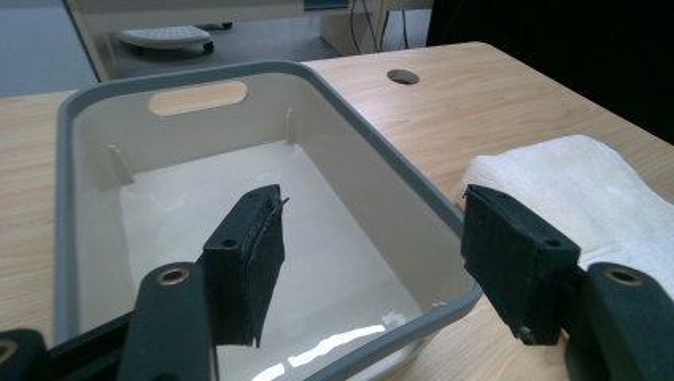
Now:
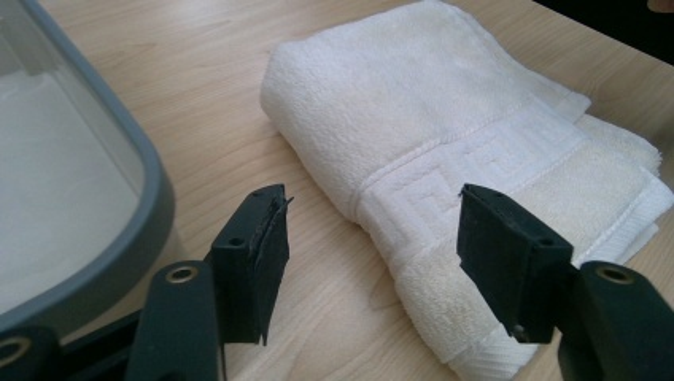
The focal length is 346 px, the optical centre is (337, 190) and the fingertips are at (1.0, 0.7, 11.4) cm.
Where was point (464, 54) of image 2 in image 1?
[613, 182]
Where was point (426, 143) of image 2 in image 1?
[601, 249]
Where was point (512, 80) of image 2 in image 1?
[655, 208]
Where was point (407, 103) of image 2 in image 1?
[583, 217]
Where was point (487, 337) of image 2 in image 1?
out of view
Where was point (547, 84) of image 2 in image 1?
out of view
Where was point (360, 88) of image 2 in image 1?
[547, 200]
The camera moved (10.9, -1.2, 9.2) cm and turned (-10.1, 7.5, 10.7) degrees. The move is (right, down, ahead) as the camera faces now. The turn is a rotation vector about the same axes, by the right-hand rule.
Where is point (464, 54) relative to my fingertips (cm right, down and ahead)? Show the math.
In image 1: (613, 182)
Lens distortion: small
Corrected for the turn = (613, 182) rotated by (10.1, -7.5, -10.7) degrees = (542, 79)
Parallax in x = 542 - 464 = 78 px
Pixels from centre = 542 - 337 = 205 px
Depth = (focal length * move right - pixels from centre * move ahead) / parallax = (346 * 10.9 - 205 * 9.2) / 78 = (3771.4 - 1886) / 78 = 1885.4 / 78 = 24.2 cm
Right of the camera: about 9.0 cm
Down from the camera: about -9.6 cm
From the fingertips = (right, down, depth) - fingertips = (9.0, -9.6, 24.2) - (1.0, 0.7, 11.4) = (8.0, -10.3, 12.8) cm
Between the fingers? no
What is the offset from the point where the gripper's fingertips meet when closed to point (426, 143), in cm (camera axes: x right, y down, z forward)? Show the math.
In image 1: (601, 249)
Lens distortion: small
Corrected for the turn = (601, 249) rotated by (10.1, -7.5, -10.7) degrees = (535, 144)
Parallax in x = 535 - 426 = 109 px
Pixels from centre = 535 - 337 = 198 px
Depth = (focal length * move right - pixels from centre * move ahead) / parallax = (346 * 10.9 - 198 * 9.2) / 109 = (3771.4 - 1821.6) / 109 = 1949.8 / 109 = 17.9 cm
Right of the camera = (x - centre x) * depth / focal length = (426 - 337) * 17.9 / 346 = 4.6 cm
Down from the camera = (y - centre y) * depth / focal length = (143 - 190) * 17.9 / 346 = -2.4 cm
From the fingertips = (right, down, depth) - fingertips = (4.6, -2.4, 17.9) - (1.0, 0.7, 11.4) = (3.6, -3.1, 6.5) cm
Between the fingers? no
